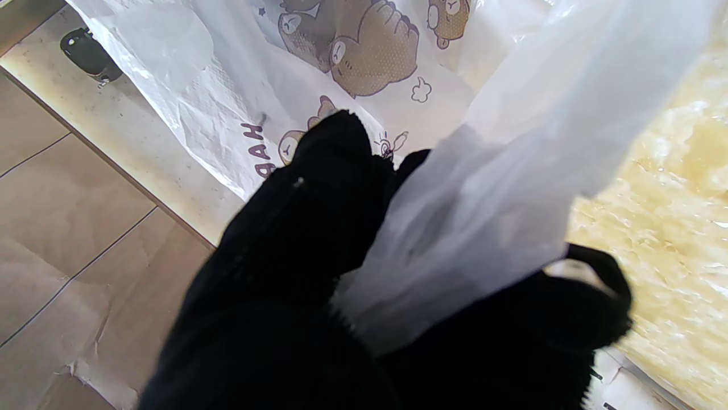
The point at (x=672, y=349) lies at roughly 41.8 centimetres from the camera.
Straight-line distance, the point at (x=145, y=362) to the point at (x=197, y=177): 29.3 centimetres.
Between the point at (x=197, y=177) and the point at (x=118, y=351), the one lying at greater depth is the point at (x=197, y=177).
